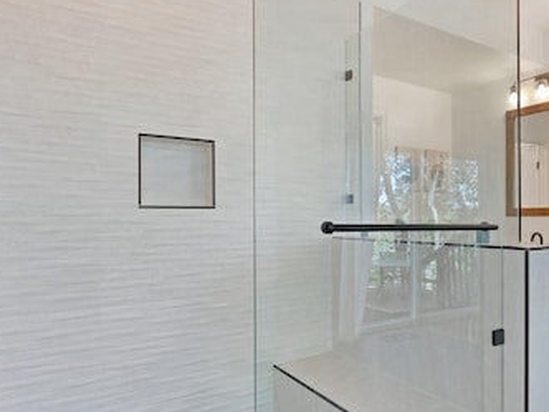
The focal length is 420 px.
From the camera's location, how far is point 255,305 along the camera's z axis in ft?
6.73

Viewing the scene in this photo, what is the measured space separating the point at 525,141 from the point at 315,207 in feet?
7.06

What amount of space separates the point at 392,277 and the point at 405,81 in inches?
43.2

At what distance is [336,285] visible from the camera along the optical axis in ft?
6.68

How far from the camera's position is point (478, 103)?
2.31 m

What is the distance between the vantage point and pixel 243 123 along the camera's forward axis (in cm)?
211

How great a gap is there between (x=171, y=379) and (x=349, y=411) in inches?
33.3

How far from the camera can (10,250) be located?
1.70m

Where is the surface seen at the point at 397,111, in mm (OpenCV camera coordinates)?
(675, -503, 2216)

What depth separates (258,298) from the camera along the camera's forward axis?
203cm

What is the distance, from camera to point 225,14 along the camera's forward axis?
6.88 ft

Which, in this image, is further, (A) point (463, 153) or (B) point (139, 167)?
(A) point (463, 153)

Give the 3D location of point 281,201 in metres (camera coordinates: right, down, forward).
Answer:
(0.05, -0.02, 2.14)

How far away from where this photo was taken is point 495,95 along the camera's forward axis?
2.28 meters

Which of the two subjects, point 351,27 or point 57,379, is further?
point 351,27

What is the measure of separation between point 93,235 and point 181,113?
657mm

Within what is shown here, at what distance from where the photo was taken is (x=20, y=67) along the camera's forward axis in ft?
5.67

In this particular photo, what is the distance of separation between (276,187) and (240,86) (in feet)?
1.71

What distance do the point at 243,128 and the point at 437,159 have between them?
1.05 metres

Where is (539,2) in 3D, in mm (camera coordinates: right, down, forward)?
(1952, -1483, 2932)

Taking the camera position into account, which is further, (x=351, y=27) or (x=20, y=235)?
(x=351, y=27)
